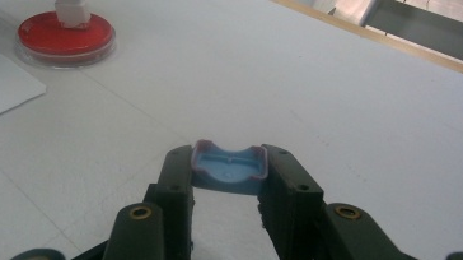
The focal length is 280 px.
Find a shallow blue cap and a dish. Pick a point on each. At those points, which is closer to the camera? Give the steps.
Shallow blue cap: pixel (229, 167), depth ≈ 8.4 cm
Dish: pixel (66, 35), depth ≈ 23.5 cm
Comparison: 8.4 < 23.5
Closer to the camera: shallow blue cap
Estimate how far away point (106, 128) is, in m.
0.187
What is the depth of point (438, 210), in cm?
17.5
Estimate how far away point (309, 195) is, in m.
0.067
